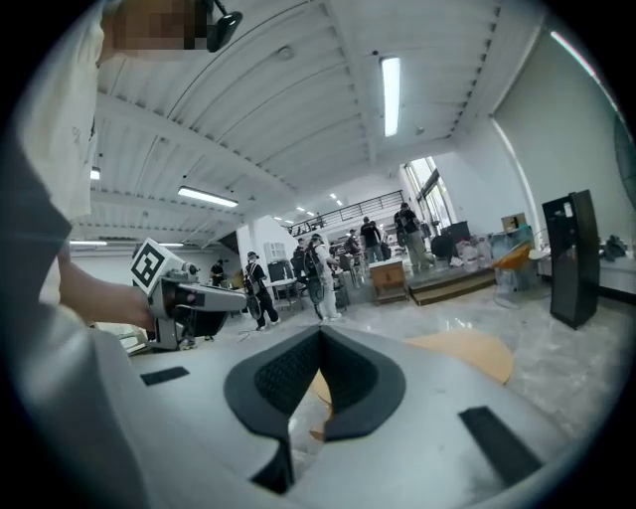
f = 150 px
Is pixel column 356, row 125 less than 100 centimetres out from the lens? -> No
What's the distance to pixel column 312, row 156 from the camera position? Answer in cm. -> 242 centimetres
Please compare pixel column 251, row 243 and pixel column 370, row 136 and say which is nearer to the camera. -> Pixel column 370, row 136
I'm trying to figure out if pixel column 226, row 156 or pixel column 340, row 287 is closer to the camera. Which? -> Pixel column 226, row 156
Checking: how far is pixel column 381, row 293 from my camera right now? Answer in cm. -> 279 centimetres
